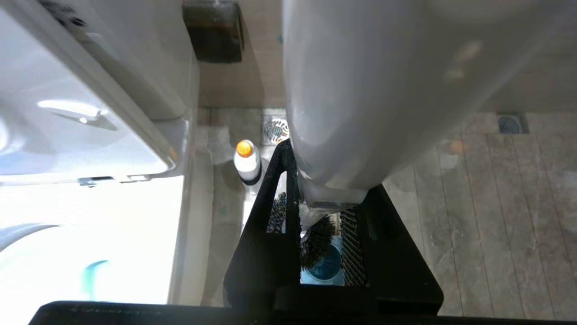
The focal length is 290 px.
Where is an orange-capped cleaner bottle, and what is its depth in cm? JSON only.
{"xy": [247, 163], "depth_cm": 62.8}
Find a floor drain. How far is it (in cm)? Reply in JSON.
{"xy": [276, 130], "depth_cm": 91.9}
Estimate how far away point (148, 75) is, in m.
0.33
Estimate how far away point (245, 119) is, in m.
0.93
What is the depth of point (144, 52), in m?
0.30
